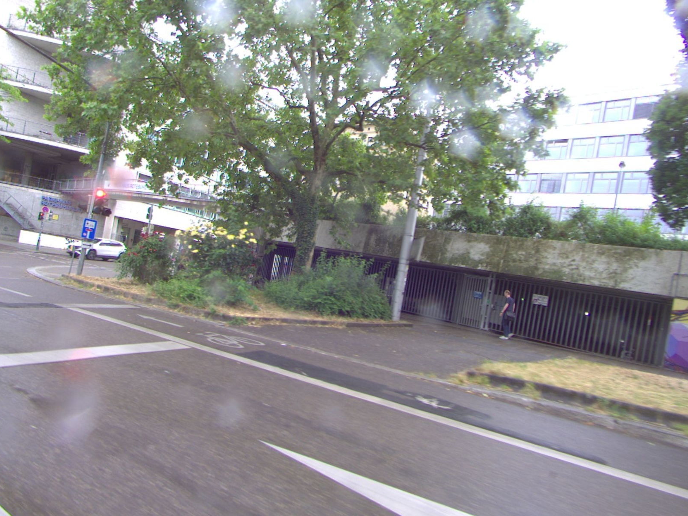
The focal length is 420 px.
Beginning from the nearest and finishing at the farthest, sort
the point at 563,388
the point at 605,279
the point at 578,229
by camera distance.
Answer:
the point at 563,388
the point at 605,279
the point at 578,229

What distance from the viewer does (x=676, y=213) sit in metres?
10.8

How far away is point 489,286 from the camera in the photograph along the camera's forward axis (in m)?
19.5

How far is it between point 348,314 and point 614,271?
389 inches

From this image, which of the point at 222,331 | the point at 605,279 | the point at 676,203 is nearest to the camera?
the point at 222,331

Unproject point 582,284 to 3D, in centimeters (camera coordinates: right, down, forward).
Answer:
(893, 99, 1645)

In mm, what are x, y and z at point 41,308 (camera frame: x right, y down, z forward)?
(-6075, 981, 8171)

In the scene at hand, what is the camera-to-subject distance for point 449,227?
20.9 metres

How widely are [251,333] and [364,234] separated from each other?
14.3 meters

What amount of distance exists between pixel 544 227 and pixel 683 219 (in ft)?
24.9

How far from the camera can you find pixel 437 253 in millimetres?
20053

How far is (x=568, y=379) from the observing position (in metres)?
7.79

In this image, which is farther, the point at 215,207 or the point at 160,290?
the point at 215,207

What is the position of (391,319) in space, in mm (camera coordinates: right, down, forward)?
(1685, 2141, 15264)

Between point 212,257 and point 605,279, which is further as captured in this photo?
point 605,279

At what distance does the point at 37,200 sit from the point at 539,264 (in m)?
40.4

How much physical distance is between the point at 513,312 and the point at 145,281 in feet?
44.9

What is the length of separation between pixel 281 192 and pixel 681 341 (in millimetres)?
15558

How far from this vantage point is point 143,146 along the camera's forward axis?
1940 centimetres

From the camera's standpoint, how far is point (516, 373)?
7799mm

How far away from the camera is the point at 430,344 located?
11.9m

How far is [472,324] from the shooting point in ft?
65.0
